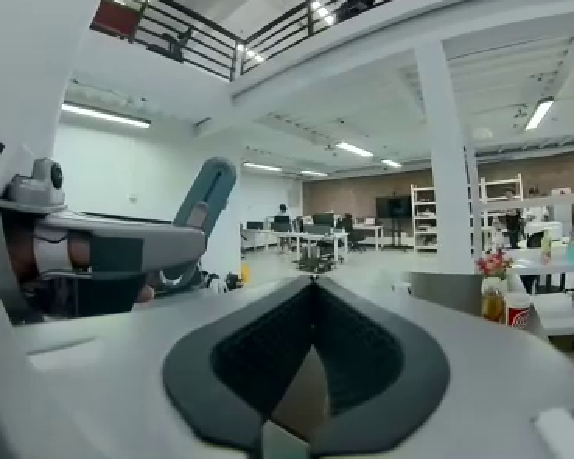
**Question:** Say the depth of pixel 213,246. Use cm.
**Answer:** approx. 415.0 cm

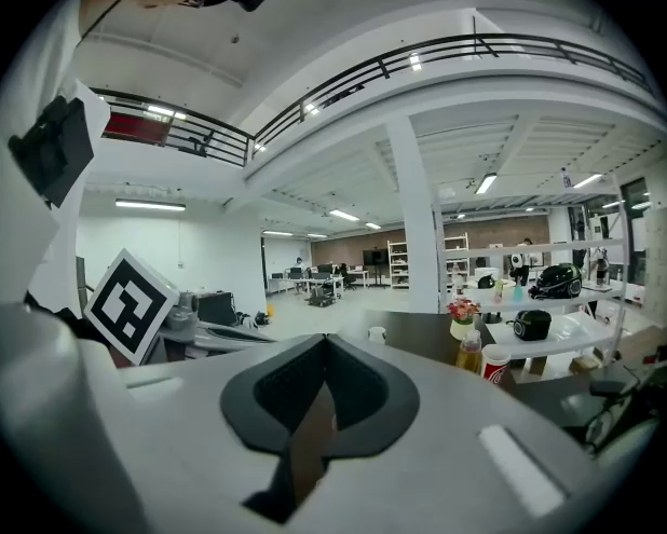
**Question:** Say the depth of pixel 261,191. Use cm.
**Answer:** approx. 225.7 cm

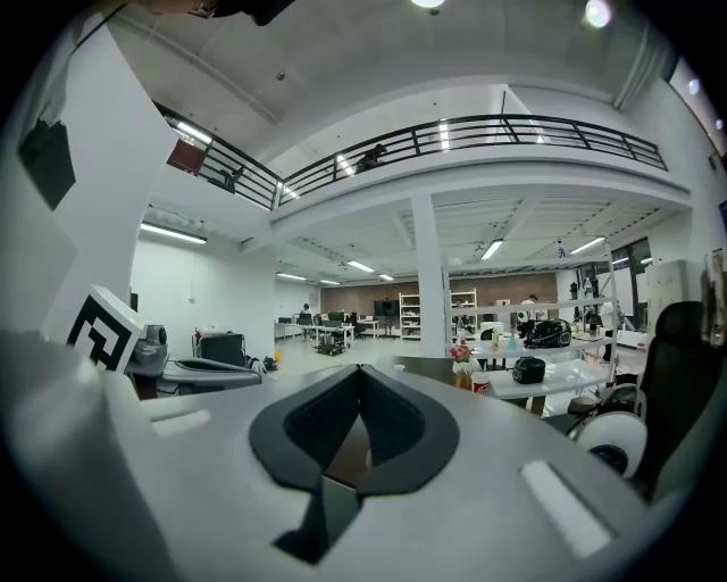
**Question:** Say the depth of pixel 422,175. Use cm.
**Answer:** approx. 158.7 cm

